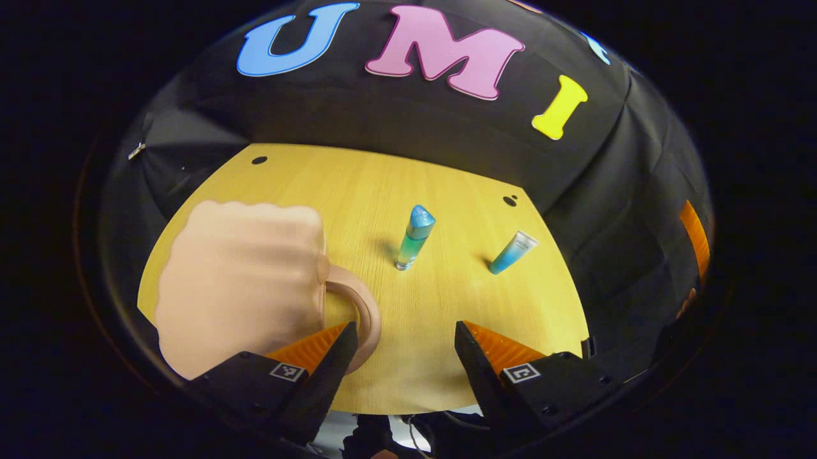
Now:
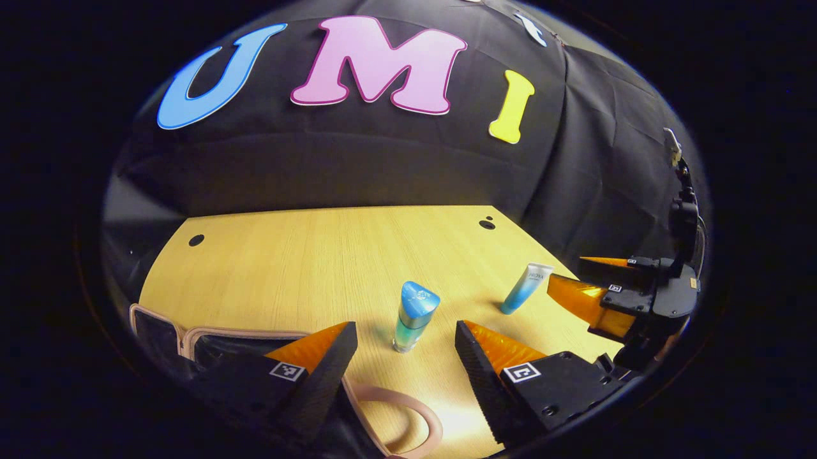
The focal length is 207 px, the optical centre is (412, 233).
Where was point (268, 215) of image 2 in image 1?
[326, 151]
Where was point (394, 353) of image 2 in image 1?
[394, 269]
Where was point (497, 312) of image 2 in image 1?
[486, 270]
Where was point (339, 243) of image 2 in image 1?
[381, 183]
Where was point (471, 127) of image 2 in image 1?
[516, 116]
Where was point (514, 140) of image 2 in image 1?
[556, 137]
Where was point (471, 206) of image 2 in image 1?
[502, 183]
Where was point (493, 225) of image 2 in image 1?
[514, 204]
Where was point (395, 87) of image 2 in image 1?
[452, 72]
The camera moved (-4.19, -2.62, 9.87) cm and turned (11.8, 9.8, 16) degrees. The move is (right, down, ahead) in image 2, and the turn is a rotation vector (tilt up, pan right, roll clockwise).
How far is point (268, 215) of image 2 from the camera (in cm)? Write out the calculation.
Same point in image 1: (326, 151)
Lens distortion: too large to triangulate
Estimated depth ≈ 46.1 cm
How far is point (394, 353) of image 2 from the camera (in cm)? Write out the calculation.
Same point in image 1: (394, 269)
Lens distortion: too large to triangulate
Estimated depth ≈ 24.1 cm
